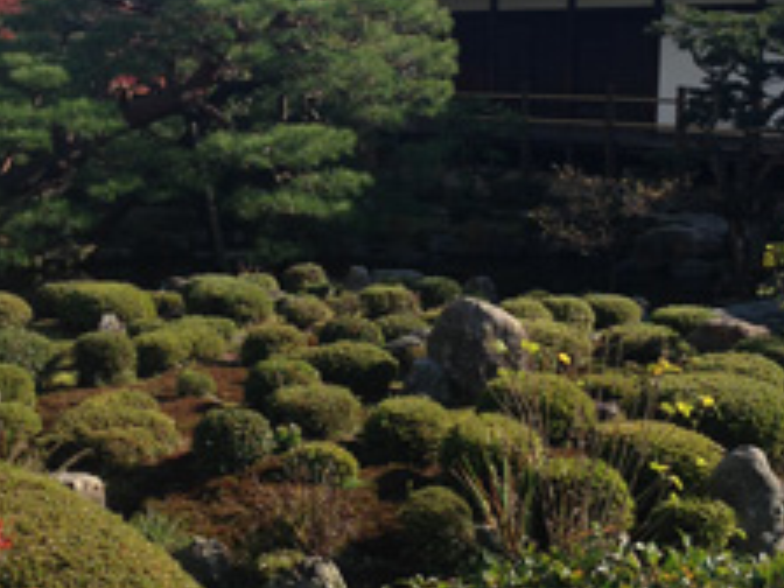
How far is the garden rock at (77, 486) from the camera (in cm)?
843.8
